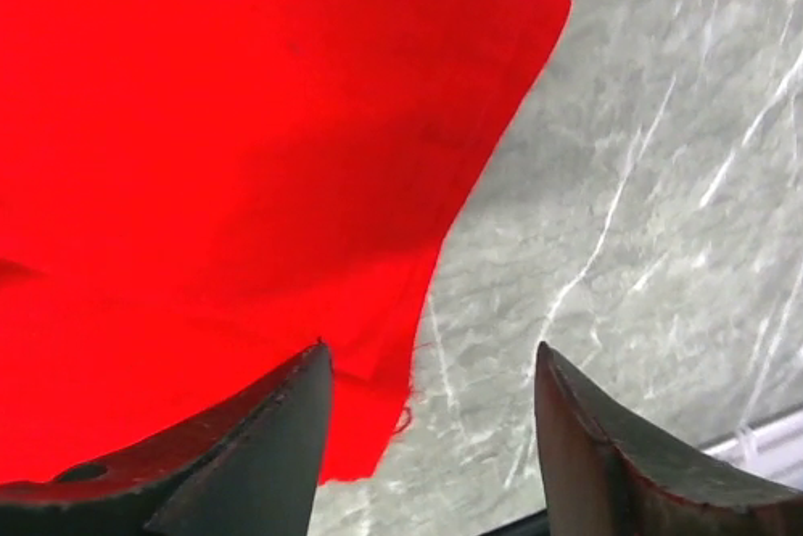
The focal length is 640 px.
Where along the depth axis is the red cloth at pixel (218, 123), counting from the camera?
1: 32.1 cm
2: 17.6 cm
2: 17.6 cm
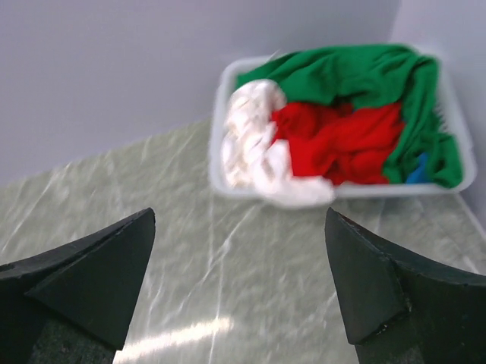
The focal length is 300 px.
Where along the depth axis is the cloth at pixel (339, 144), counting from the camera?
1: 28.3 cm
2: 40.8 cm
3: 58.8 cm
4: 84.7 cm
2: 40.8 cm
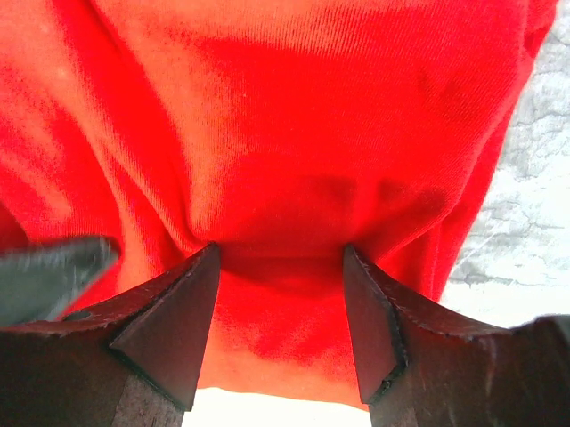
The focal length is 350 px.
Where along the depth axis is the red cloth at pixel (283, 131), counting from the camera?
1: 17.2 cm
2: 25.3 cm
3: 7.9 cm
4: 11.7 cm
4: 11.7 cm
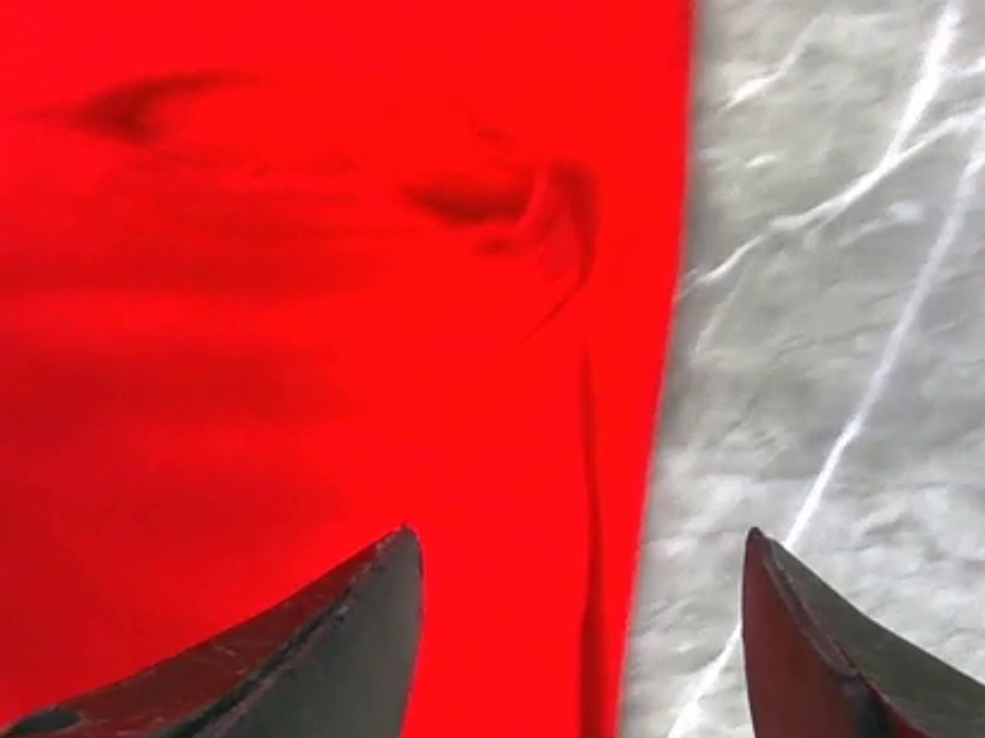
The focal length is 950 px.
Where along the depth axis is the red cloth at pixel (252, 195), counting from the camera?
1: 84.3 cm
2: 43.3 cm
3: 164.1 cm
4: 22.3 cm
4: 22.3 cm
